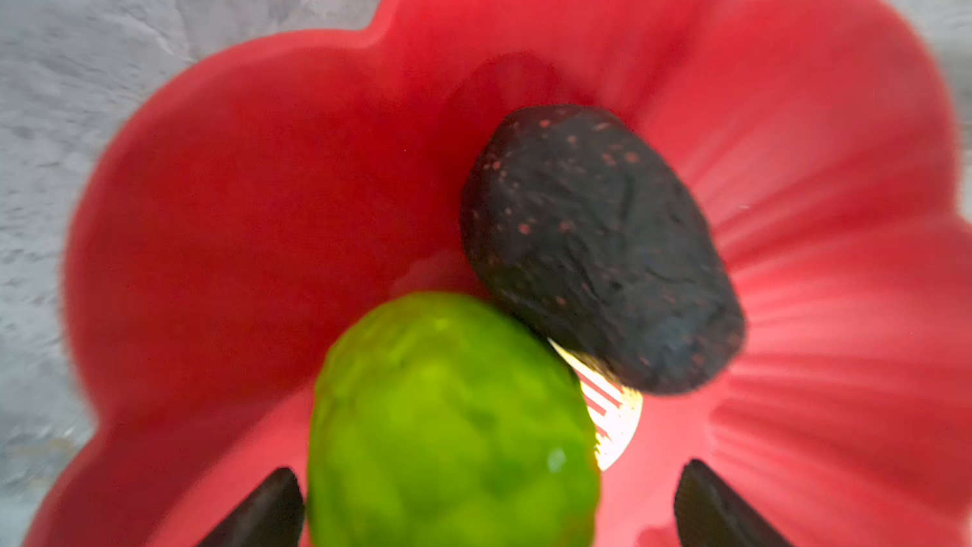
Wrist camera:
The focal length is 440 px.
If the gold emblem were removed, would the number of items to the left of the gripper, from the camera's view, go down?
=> no
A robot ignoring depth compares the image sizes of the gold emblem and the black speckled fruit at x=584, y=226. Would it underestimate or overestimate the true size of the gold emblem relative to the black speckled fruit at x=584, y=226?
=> underestimate
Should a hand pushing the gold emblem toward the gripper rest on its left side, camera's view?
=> no
